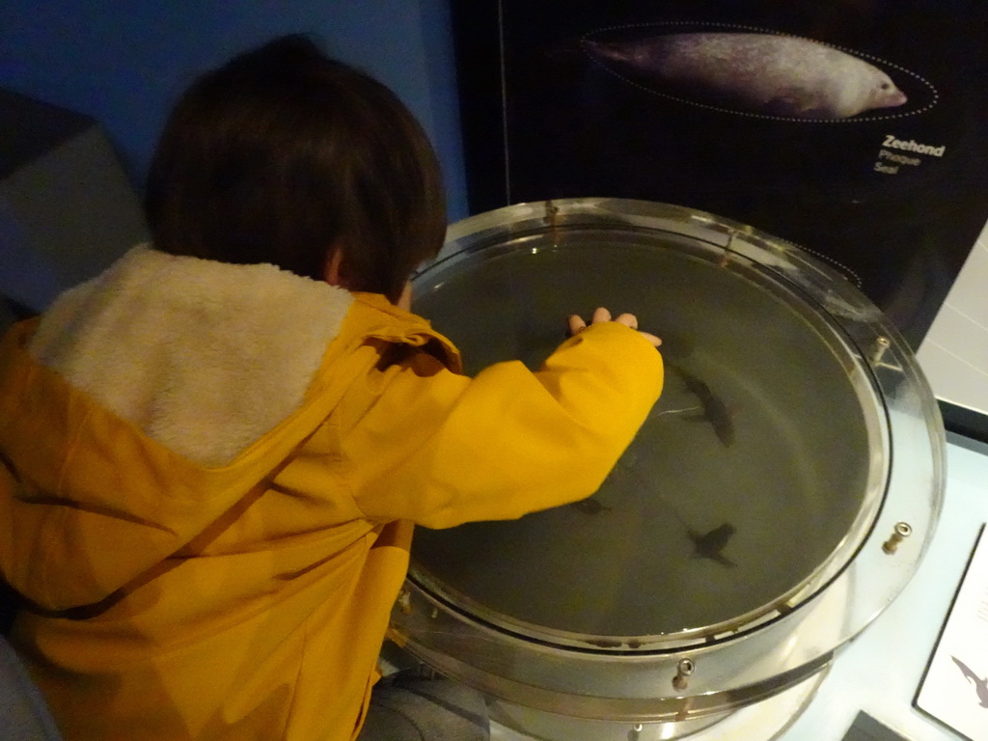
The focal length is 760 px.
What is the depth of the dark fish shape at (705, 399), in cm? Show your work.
Edges: (677, 366), (727, 447)
Real size ≈ 9.7 cm
Apparent size = √((727 − 677)² + (447 − 366)²) = 95 px
Depth = focal length × real size / apparent size = 760 × 9.7 / 95 = 77.6 cm
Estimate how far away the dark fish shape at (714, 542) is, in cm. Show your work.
Edges: (687, 534), (734, 534)
Real size ≈ 4.2 cm
Apparent size = 734 − 687 = 47 px
Depth = focal length × real size / apparent size = 760 × 4.2 / 47 = 67.9 cm
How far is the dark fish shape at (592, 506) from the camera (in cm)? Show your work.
Edges: (570, 505), (610, 508)
Real size ≈ 3.8 cm
Apparent size = √((610 − 570)² + (508 − 505)²) = 40 px
Depth = focal length × real size / apparent size = 760 × 3.8 / 40 = 72.2 cm
